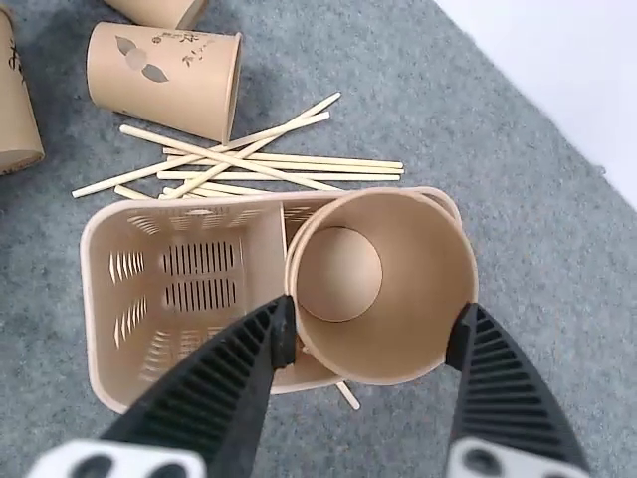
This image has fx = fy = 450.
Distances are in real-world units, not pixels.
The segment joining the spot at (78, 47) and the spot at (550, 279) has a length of 448 mm.
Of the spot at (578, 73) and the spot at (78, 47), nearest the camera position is the spot at (78, 47).
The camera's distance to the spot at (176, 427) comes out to 84 mm.
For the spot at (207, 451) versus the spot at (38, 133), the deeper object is the spot at (38, 133).
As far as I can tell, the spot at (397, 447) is 351 mm from the camera.
